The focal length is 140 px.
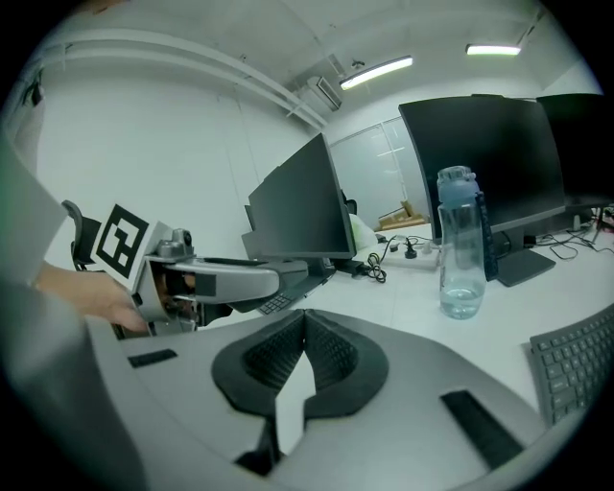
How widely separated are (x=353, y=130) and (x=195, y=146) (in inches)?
105.07

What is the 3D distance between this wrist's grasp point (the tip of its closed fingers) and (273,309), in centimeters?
32.4

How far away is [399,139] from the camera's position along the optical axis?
1.96m

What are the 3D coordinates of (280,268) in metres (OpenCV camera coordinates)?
(-0.027, 0.030, 0.147)

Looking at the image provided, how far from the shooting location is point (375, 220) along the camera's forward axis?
101.26 inches

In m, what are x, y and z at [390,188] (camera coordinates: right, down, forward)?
(1.502, -0.925, 2.282)

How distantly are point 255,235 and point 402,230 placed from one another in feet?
3.19

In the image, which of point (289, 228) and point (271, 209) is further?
point (271, 209)

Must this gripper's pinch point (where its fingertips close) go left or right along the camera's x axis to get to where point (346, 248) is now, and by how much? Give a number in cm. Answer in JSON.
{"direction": "right", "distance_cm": 10.6}

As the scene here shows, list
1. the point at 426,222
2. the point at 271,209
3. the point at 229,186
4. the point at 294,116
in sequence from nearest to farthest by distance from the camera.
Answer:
the point at 271,209 → the point at 229,186 → the point at 426,222 → the point at 294,116

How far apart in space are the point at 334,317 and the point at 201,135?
5.822 feet

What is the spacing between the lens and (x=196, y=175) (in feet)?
3.34

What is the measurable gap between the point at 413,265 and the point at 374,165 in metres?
2.58

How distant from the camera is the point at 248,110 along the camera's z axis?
4.992ft

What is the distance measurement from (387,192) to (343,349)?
2.84 meters

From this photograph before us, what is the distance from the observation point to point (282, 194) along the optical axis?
48.8cm

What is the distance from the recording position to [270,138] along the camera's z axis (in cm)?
180.0

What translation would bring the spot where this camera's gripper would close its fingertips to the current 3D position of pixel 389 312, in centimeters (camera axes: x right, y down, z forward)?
(18.7, 10.3, 16.5)

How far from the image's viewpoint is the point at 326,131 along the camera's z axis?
263.1cm

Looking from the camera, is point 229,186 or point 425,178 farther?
point 229,186

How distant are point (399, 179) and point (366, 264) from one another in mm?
2456

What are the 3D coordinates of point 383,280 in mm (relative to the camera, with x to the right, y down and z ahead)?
(230, 120, 396)

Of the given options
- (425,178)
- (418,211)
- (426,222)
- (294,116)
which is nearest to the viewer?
(425,178)

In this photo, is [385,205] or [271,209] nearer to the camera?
[271,209]

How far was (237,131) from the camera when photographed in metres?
1.38

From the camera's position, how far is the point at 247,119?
1492 millimetres

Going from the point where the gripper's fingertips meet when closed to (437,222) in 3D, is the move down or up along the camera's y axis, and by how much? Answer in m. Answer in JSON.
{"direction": "up", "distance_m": 0.093}
